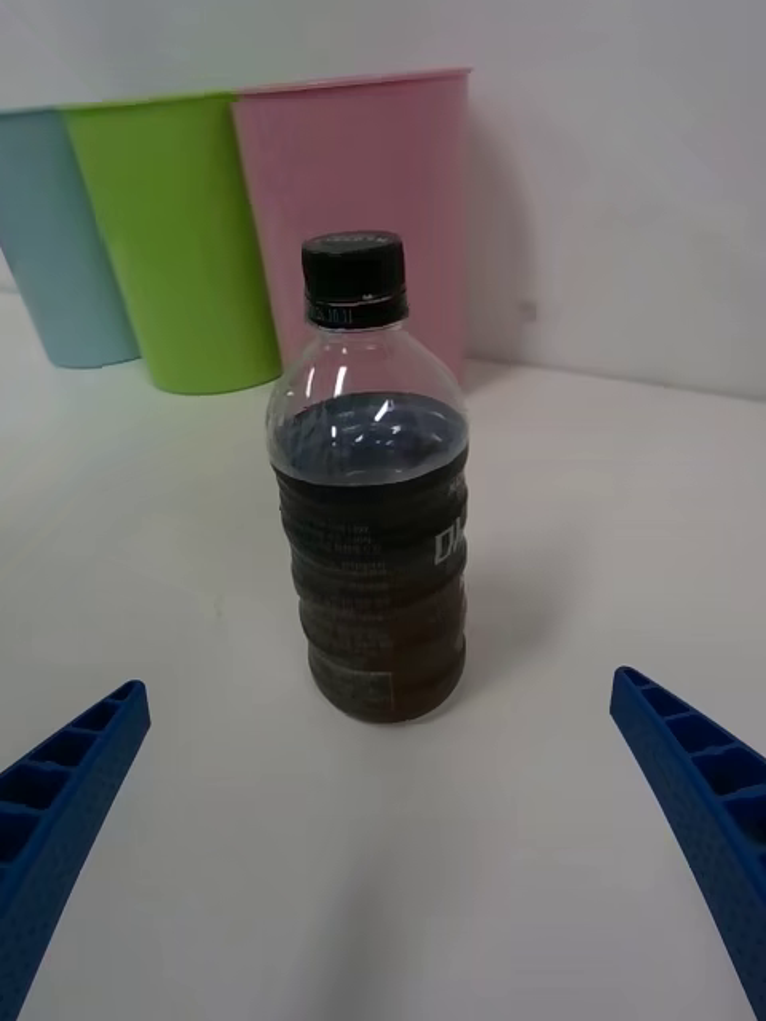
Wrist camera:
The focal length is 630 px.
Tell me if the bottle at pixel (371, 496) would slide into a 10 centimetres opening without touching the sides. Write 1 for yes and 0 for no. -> 1
